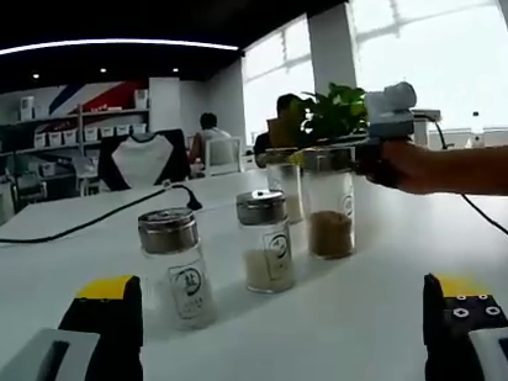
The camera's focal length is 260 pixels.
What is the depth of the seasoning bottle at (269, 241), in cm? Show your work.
Actual span ≈ 3.9 cm
Edge pixels: (243, 244), (288, 239)
Span in the image = √((288 - 243)² + (244 - 239)²) = 45 px
Depth = focal length · actual span / span in the image = 260 · 3.9 / 45 = 22.5 cm
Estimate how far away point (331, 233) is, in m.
0.268
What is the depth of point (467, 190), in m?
0.267
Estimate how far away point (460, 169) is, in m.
0.267
